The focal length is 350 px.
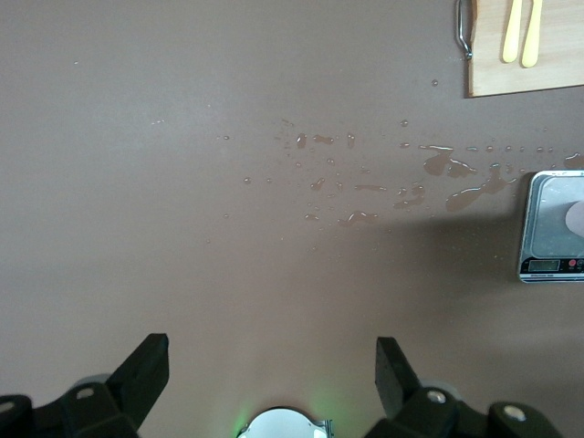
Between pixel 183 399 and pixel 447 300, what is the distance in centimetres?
56.5

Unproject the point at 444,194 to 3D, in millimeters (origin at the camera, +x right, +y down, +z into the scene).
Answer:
(265, -50, 622)

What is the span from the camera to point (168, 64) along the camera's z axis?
1.867 ft

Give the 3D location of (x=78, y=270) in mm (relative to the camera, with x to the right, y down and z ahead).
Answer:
(-403, 89, 655)

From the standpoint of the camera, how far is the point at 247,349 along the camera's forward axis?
697 millimetres

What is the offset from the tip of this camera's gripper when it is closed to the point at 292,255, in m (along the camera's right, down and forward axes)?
(0.006, -0.003, 0.485)

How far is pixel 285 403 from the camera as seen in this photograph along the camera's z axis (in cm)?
72.7

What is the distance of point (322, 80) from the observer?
57.6cm

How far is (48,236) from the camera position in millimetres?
638

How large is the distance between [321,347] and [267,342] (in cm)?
10.6

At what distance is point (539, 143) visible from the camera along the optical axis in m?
0.601

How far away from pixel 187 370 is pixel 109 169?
417 millimetres

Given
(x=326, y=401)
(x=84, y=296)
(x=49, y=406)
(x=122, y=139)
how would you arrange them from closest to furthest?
1. (x=49, y=406)
2. (x=122, y=139)
3. (x=84, y=296)
4. (x=326, y=401)

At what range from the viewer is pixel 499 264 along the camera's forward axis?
2.145 feet

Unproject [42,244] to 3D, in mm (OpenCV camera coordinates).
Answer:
(-462, 39, 642)

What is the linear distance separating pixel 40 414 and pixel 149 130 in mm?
563

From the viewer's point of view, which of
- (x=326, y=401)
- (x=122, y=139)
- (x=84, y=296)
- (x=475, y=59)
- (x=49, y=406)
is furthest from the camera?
(x=326, y=401)

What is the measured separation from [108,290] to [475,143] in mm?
716

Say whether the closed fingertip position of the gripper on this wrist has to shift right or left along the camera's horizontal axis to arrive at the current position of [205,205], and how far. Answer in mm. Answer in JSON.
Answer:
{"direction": "left", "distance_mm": 147}

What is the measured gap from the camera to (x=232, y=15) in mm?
552

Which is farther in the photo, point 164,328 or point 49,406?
point 164,328

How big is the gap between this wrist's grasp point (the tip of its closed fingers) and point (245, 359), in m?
0.584

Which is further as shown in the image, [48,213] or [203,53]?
[48,213]

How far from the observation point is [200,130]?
594 millimetres

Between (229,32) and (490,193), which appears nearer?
(229,32)

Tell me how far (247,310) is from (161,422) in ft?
1.060

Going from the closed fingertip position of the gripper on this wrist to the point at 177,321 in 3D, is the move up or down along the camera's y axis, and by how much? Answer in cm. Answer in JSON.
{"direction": "down", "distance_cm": 12.9}
